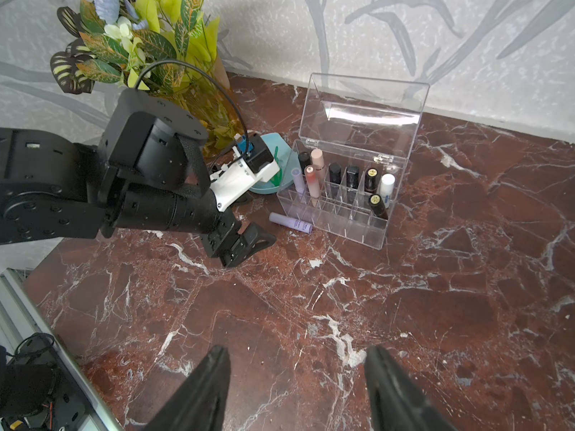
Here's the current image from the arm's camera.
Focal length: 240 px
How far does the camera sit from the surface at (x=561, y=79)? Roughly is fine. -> About 15in from the camera.
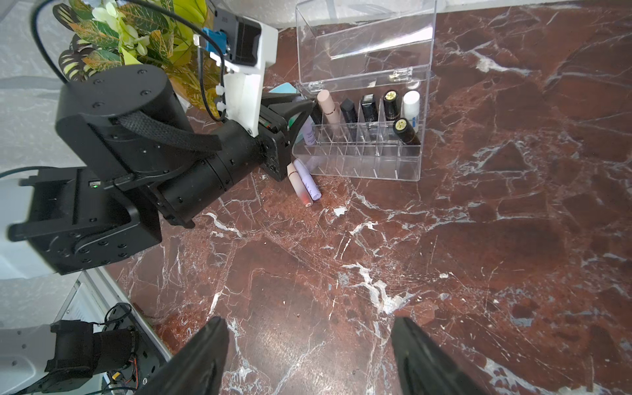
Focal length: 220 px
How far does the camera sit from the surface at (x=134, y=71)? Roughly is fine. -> About 6in from the camera.
